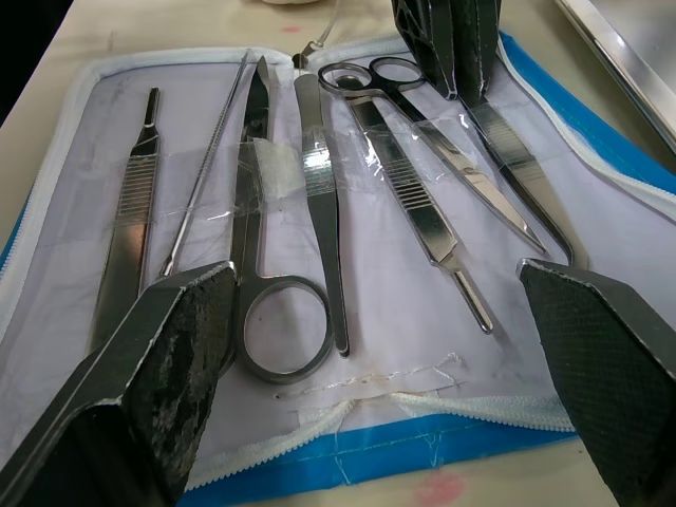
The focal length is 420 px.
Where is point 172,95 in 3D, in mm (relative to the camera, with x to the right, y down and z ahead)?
(-64, -60, 159)

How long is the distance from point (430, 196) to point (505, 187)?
0.024 meters

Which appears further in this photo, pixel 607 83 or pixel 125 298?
pixel 607 83

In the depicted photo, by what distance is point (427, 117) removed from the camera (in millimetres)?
150

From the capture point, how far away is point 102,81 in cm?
17.1

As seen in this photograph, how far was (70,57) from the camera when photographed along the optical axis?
0.626ft

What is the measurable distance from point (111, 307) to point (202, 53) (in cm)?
12.6

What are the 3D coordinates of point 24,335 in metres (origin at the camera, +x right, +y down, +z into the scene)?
(-0.074, 0.020, 0.097)

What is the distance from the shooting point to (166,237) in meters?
0.115

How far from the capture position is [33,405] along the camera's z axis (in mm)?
87

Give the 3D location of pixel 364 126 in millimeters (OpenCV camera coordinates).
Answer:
(9, -44, 146)

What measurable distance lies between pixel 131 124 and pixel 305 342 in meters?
0.108

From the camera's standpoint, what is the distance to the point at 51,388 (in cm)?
8.9

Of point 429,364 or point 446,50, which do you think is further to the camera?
point 446,50

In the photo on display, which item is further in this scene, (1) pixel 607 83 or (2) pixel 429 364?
(1) pixel 607 83

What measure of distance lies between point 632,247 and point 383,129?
83 mm

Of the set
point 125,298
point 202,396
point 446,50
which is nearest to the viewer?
point 202,396

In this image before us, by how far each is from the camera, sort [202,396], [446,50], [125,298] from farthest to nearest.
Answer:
[446,50]
[125,298]
[202,396]

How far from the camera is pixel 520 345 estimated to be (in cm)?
9.4

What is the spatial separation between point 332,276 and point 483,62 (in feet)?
0.343

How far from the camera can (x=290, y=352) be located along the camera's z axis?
9.6cm

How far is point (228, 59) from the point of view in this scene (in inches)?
6.93

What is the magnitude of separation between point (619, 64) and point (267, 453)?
183mm
